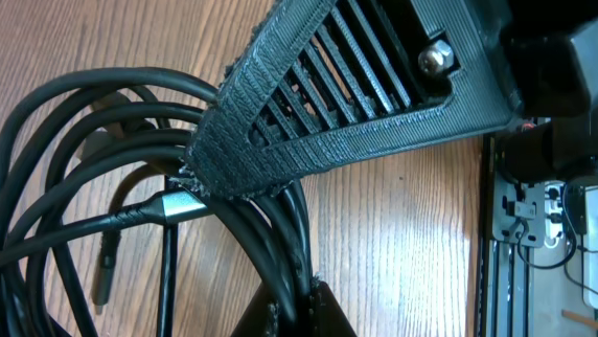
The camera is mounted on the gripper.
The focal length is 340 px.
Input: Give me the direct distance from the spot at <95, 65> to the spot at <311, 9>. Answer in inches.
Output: 14.6in.
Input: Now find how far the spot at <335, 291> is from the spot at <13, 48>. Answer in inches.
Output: 16.6in.
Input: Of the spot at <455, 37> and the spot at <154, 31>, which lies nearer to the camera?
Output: The spot at <455, 37>.
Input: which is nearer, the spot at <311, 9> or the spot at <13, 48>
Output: The spot at <311, 9>.
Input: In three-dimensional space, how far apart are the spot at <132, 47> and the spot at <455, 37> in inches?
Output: 15.1in.
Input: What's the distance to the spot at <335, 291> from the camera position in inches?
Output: 14.3in.
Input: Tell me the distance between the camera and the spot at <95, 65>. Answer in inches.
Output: 14.3in.
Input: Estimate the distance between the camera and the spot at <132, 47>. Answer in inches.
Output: 14.7in.
